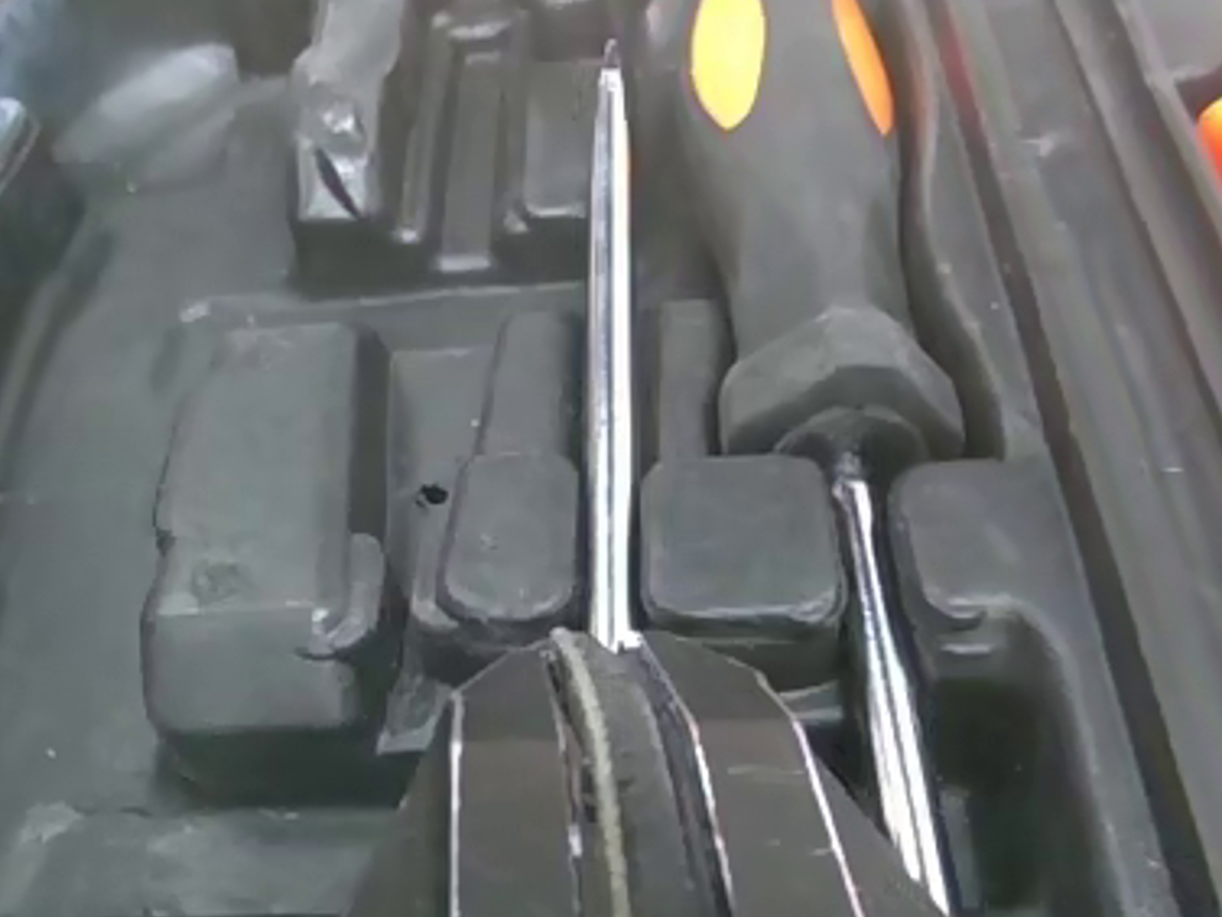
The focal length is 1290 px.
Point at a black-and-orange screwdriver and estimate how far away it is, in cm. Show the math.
Pixel: (833, 382)
Edges: (722, 444), (956, 405)
Size in pixels = √((956 - 722)² + (444 - 405)²) = 237 px
Physical size ≈ 2.3 cm
Depth = focal length × physical size / size in pixels = 1290 × 2.3 / 237 = 12.5 cm
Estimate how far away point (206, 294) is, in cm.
17.6
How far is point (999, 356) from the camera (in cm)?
12.6
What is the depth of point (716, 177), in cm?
14.7
